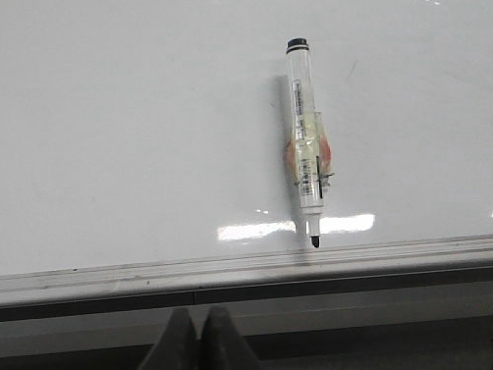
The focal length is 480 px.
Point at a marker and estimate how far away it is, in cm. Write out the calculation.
Position in the image: (305, 133)
Edges: (299, 38), (312, 244)
Apparent span = √((312 - 299)² + (244 - 38)²) = 206 px
Physical span ≈ 13.4 cm
Distance = focal length × physical span / apparent span = 480 × 13.4 / 206 = 31.2 cm
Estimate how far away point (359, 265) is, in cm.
32.0
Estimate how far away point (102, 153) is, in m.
0.330
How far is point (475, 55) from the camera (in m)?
0.346
